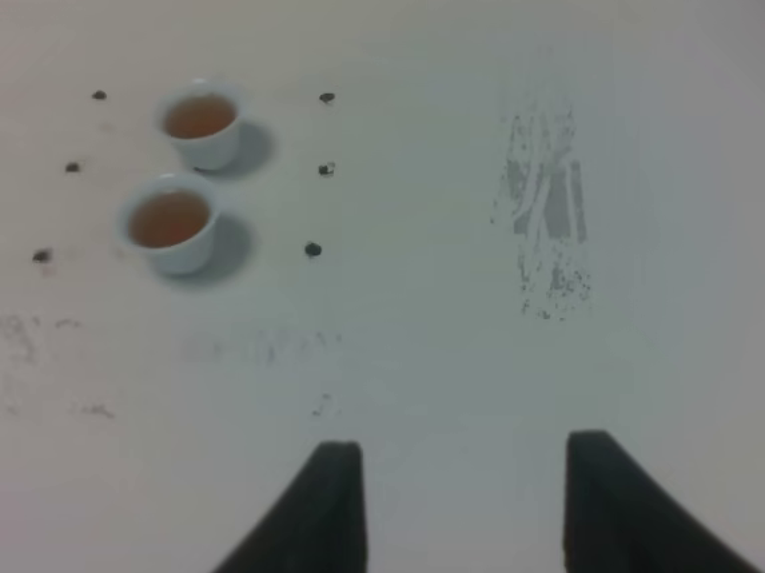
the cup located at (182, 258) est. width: 5.3 centimeters
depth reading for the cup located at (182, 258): 45.1 centimeters
